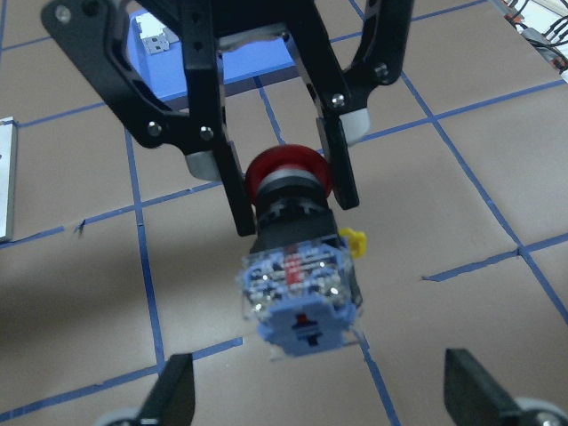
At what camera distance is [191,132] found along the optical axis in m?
0.16

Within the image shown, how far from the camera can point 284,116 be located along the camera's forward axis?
687 mm

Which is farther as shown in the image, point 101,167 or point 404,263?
point 101,167

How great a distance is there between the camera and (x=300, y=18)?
0.492 ft

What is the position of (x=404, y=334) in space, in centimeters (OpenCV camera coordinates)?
(14.2, 14.4, 48.9)

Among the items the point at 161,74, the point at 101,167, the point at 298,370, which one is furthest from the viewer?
the point at 161,74

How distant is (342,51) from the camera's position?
75.5 cm

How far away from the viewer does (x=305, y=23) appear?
0.15m

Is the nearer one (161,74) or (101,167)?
(101,167)

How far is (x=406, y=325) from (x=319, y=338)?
0.37 metres

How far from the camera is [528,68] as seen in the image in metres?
0.69

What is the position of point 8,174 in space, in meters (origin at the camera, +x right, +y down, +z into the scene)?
(-0.445, -0.062, 0.667)

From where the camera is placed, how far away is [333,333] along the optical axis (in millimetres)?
155

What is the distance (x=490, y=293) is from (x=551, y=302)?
0.07 metres

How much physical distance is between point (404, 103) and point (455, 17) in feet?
0.81

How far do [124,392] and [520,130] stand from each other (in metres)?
0.66

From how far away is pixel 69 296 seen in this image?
55.4cm

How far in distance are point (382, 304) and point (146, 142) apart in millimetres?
413

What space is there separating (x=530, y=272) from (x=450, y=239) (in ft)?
0.33

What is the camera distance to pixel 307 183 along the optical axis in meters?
0.17

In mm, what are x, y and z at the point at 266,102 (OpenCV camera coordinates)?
(-30, -188, 707)

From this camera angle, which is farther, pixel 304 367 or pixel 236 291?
pixel 236 291

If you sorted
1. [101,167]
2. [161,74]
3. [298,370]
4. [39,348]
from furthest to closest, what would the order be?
1. [161,74]
2. [101,167]
3. [39,348]
4. [298,370]
